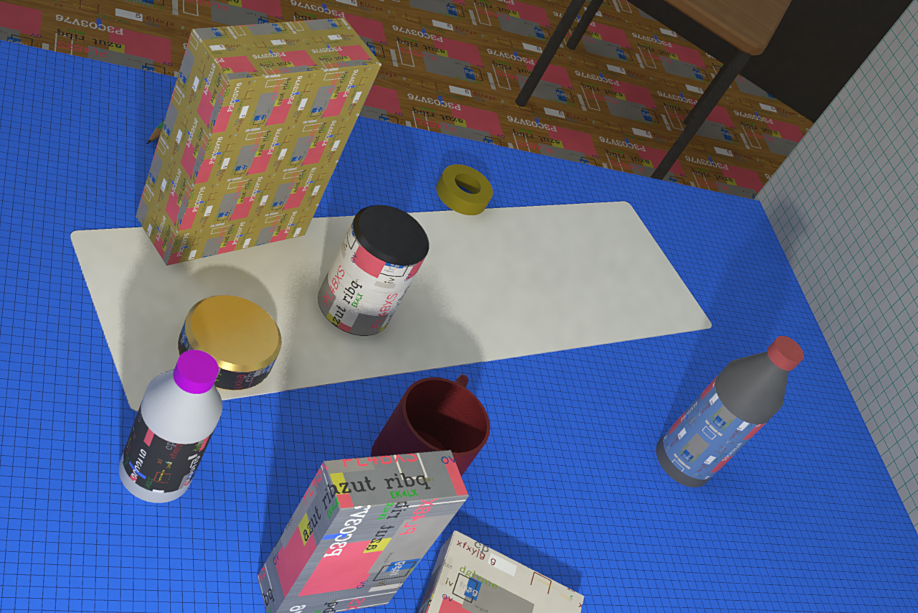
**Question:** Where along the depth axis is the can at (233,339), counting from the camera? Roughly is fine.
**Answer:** Around 0.99 m

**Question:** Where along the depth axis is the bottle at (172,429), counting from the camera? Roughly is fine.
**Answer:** Around 0.84 m

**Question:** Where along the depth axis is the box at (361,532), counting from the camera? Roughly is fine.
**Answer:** Around 0.80 m

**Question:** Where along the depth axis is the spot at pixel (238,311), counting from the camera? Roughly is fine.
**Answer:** Around 1.02 m

